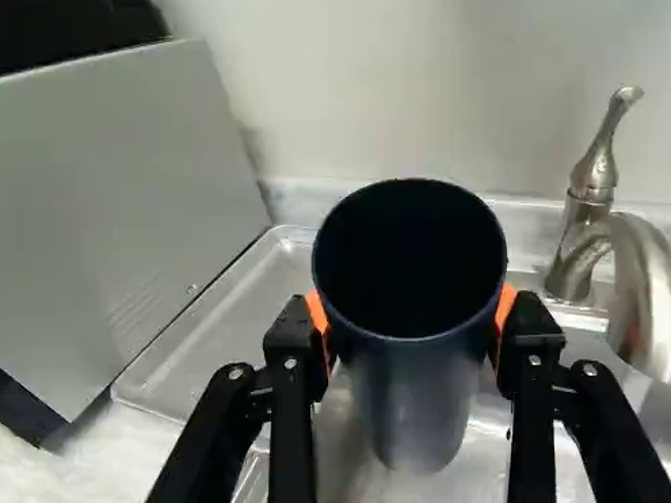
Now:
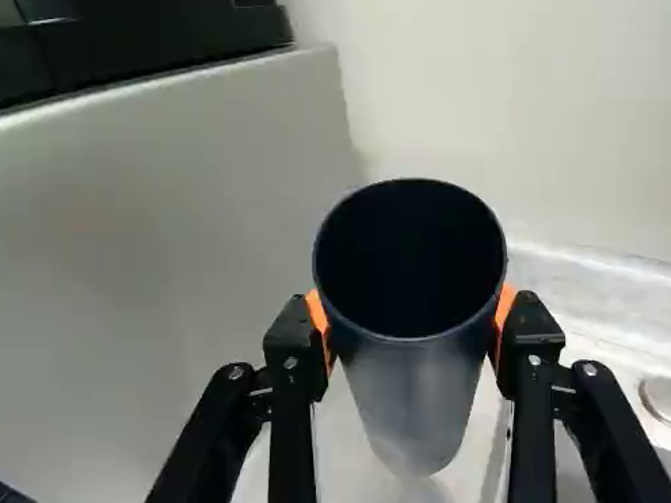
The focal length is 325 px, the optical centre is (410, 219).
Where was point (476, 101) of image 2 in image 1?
[331, 78]
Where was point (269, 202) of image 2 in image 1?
[157, 160]
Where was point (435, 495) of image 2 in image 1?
hidden
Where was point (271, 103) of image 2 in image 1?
[150, 83]
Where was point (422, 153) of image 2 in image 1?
[301, 125]
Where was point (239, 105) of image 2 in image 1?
[121, 83]
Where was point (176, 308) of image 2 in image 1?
[84, 234]
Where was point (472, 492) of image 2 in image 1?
hidden
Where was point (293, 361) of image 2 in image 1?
on the gripper
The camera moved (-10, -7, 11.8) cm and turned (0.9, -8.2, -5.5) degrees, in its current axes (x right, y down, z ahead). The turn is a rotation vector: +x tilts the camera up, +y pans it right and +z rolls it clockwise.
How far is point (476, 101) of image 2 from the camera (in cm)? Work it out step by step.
Match in image 1: (331, 78)
Lens distortion: small
Without the rotation = (331, 78) rotated by (-0.9, 8.2, 5.5) degrees = (392, 82)
Parallax in x = 392 - 476 = -84 px
Pixels from centre = 392 - 410 = -18 px
Depth = (focal length · move right - pixels from centre · move ahead) / parallax = (325 · (-10) - (-18) · 11.8) / (-84) = (-3250 - (-212.4)) / (-84) = -3037.6 / (-84) = 36.2 cm
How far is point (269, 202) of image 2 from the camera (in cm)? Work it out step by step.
Match in image 1: (157, 160)
Lens distortion: small
Without the rotation = (157, 160) rotated by (-0.9, 8.2, 5.5) degrees = (231, 151)
Parallax in y = 151 - 202 = -51 px
Pixels from centre = 151 - 219 = -68 px
Depth = (focal length · move down - pixels from centre · move ahead) / parallax = (325 · (-7) - (-68) · 11.8) / (-51) = (-2275 - (-802.4)) / (-51) = -1472.6 / (-51) = 28.9 cm
